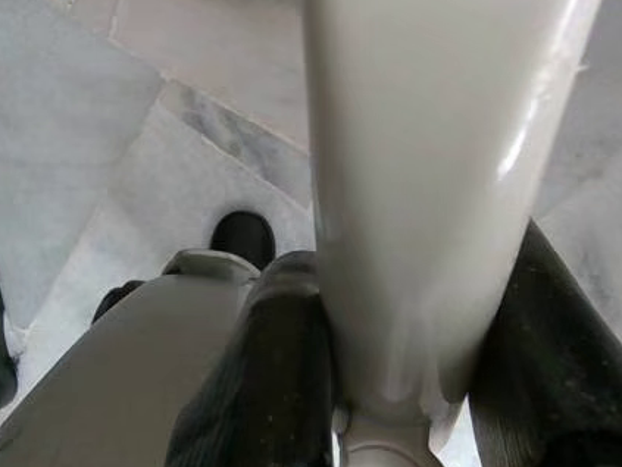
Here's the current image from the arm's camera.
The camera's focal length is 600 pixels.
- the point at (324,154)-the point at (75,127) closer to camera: The point at (324,154).
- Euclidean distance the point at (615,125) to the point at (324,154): 0.669 m.
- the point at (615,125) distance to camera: 0.637 m.
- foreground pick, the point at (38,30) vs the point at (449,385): The point at (449,385).
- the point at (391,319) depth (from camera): 0.066 m.
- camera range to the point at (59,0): 0.597 m.
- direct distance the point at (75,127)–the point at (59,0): 0.129 m.
